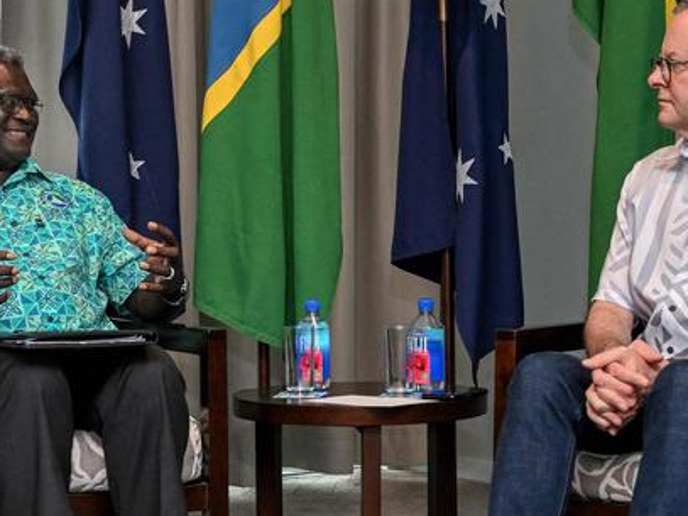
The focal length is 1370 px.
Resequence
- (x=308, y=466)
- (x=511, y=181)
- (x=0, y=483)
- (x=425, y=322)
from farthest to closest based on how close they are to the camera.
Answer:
(x=308, y=466) → (x=511, y=181) → (x=425, y=322) → (x=0, y=483)

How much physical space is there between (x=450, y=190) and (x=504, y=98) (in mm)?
290

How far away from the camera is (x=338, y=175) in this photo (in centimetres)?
350

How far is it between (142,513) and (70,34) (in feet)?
4.59

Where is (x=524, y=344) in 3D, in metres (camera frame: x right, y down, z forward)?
(0.32, 0.15, 2.46)

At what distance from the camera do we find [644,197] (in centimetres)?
258

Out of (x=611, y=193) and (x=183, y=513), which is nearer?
(x=183, y=513)

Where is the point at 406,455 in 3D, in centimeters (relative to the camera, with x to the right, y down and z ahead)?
(19, 62, 428)

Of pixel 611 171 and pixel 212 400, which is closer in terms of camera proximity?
pixel 212 400

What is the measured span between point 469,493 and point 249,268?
118cm

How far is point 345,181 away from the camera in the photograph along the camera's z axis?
4.12 m

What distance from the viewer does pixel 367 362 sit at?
13.9ft

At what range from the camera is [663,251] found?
2535 mm

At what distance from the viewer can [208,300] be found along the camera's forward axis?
3.34 m

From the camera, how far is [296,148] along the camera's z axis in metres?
3.46

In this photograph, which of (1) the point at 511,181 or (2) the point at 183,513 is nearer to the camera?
(2) the point at 183,513

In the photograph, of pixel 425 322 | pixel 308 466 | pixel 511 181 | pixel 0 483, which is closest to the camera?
pixel 0 483

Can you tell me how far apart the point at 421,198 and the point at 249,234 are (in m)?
0.44

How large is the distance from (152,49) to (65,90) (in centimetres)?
24

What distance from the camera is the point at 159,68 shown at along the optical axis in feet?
11.4

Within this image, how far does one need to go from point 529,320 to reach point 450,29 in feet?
3.69

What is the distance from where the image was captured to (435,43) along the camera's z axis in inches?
134

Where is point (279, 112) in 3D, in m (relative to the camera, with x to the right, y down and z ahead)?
(-0.16, -0.37, 3.49)
